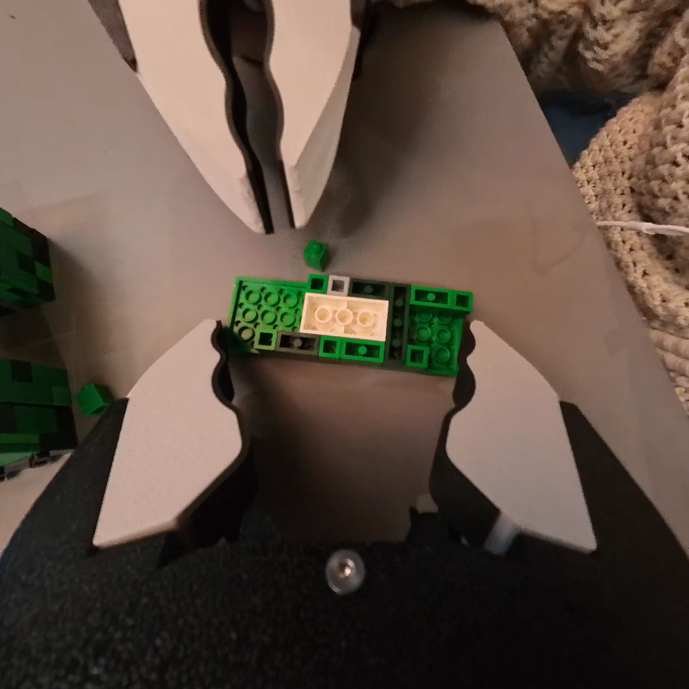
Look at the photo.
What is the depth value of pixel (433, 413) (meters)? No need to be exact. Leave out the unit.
0.13
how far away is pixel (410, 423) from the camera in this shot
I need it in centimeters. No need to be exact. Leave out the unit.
13
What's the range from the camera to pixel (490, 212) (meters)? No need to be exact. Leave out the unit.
0.16
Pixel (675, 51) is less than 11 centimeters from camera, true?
no
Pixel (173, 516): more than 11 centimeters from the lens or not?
no
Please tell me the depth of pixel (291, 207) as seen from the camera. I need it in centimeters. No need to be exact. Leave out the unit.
11
